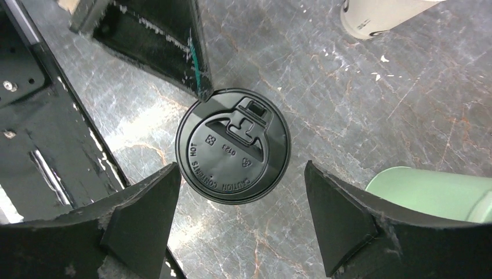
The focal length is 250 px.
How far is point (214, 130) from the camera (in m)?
0.18
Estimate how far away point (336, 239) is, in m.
0.10
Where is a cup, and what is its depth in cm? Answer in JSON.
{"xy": [369, 17], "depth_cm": 26.5}
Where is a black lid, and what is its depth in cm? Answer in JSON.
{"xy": [232, 138], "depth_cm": 18.1}
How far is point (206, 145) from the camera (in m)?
0.18
